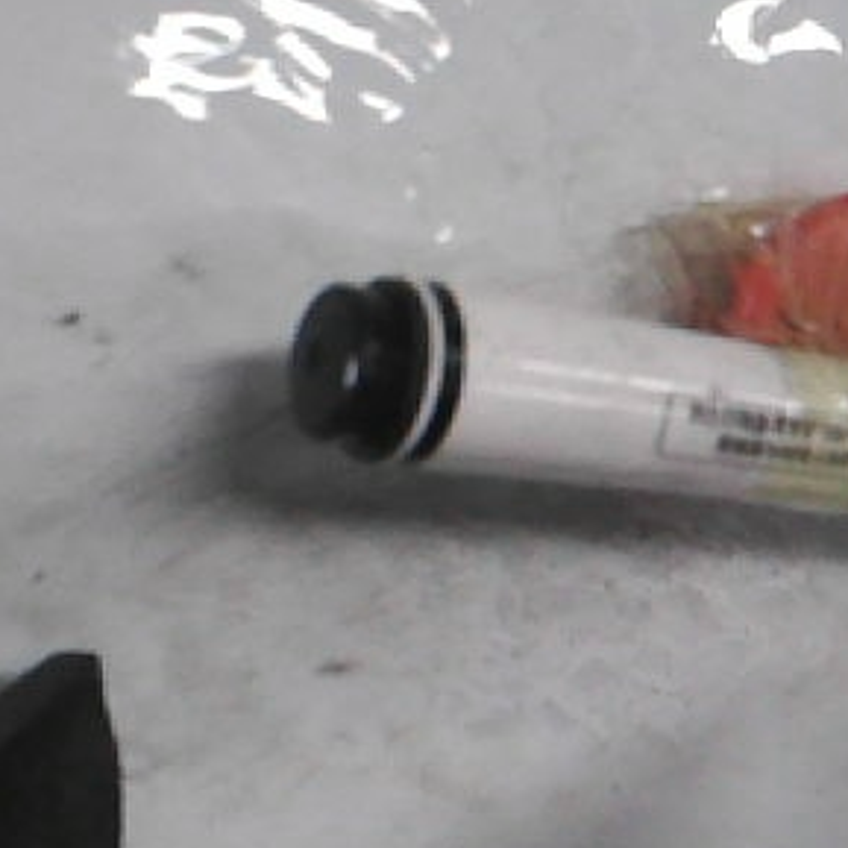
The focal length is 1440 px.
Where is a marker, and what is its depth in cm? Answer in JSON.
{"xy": [412, 371], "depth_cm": 11.2}
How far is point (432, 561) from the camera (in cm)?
14.7
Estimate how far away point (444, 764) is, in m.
0.155
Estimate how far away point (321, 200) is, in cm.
13.0
